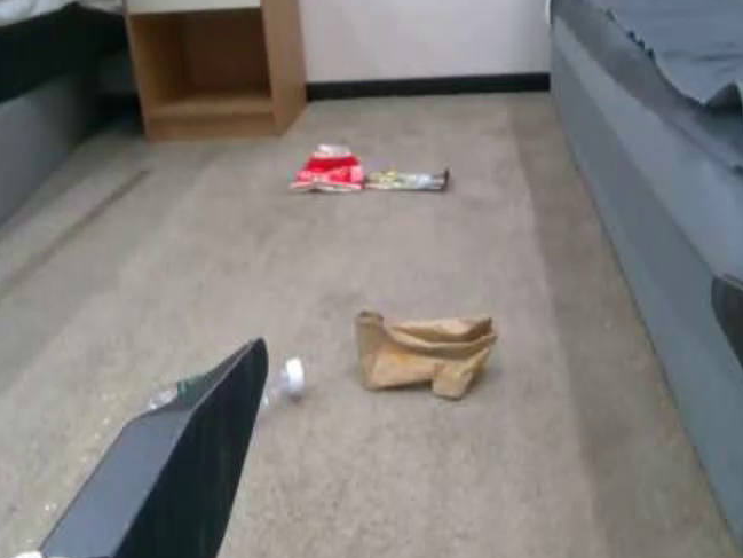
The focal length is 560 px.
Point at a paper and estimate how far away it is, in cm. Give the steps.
Pixel: (424, 353)
Endpoints: (358, 352), (488, 359)
Size in the image = √((488 - 358)² + (359 - 352)²) = 130 px
True size ≈ 16.7 cm
Depth = focal length × true size / size in the image = 560 × 16.7 / 130 = 71.9 cm
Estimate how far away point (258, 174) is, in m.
1.359
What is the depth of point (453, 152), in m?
1.420
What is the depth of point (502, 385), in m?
0.720
